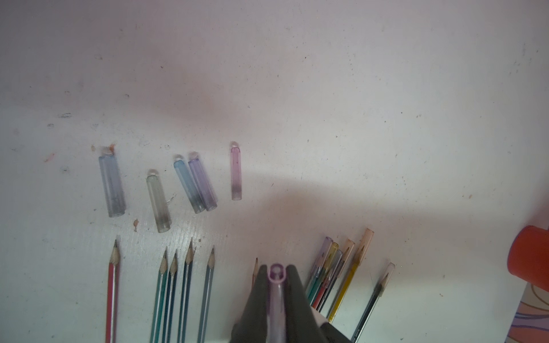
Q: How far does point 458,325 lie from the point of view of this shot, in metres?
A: Around 0.373m.
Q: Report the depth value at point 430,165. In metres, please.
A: Around 0.273m.
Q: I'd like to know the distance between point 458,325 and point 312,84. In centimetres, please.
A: ~51.8cm
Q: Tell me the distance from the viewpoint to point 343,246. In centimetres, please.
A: 24.7cm from the camera.
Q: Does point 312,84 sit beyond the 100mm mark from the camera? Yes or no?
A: Yes
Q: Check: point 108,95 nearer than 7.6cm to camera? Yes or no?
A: No
